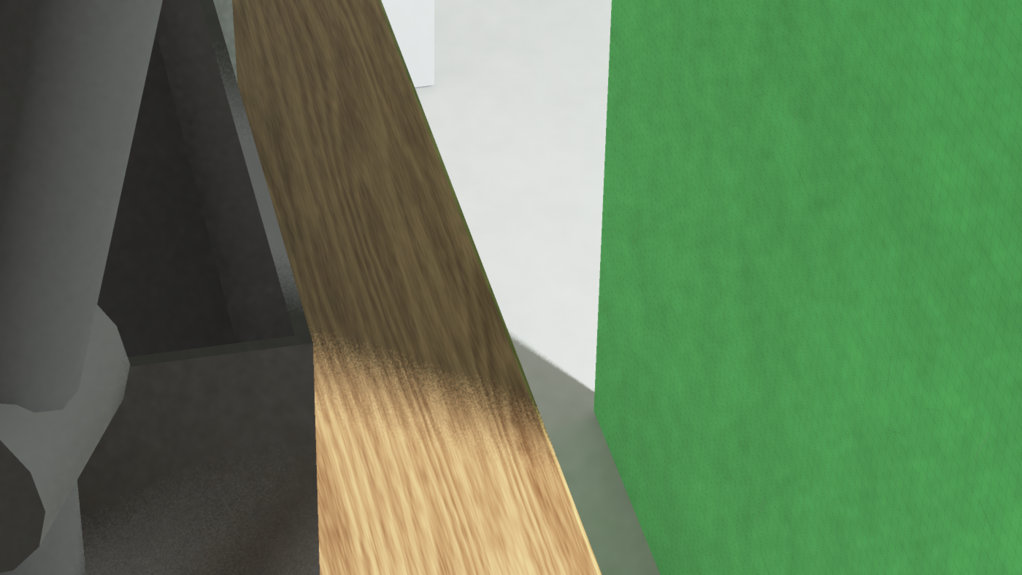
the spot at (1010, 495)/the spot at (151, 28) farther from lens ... the spot at (1010, 495)
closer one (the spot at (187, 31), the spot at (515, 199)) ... the spot at (187, 31)
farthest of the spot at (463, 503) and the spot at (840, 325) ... the spot at (840, 325)
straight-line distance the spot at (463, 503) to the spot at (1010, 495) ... 20.0 in
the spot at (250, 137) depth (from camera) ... 41.3 in
